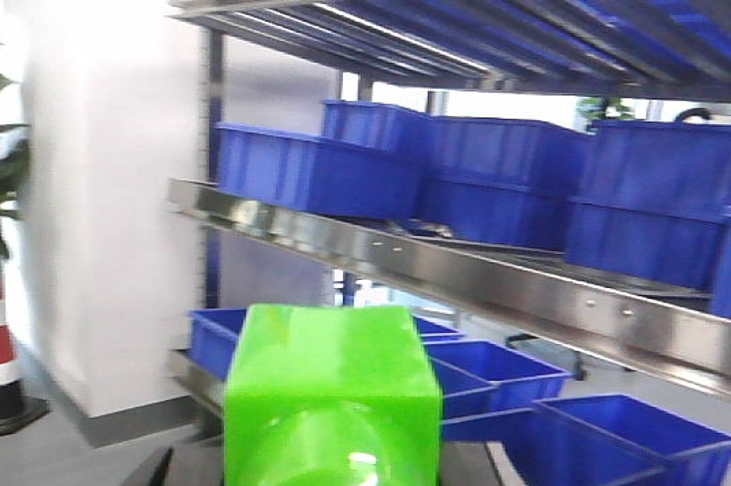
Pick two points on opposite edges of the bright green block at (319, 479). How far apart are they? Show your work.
Actual size ≈ 2.9 cm
Endpoints: (224, 479), (437, 479)
Size in the image = 437 − 224 = 213 px
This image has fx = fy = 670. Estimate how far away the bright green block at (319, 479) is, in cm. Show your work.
Distance from the camera = focal length × actual size / size in the image = 670 × 2.9 / 213 = 9.1 cm
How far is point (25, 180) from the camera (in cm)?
225.6
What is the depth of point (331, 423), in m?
0.088
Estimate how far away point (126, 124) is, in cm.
188.2
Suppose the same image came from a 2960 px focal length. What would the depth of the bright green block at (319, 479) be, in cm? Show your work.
Distance from the camera = focal length × actual size / size in the image = 2960 × 2.9 / 213 = 40.3 cm
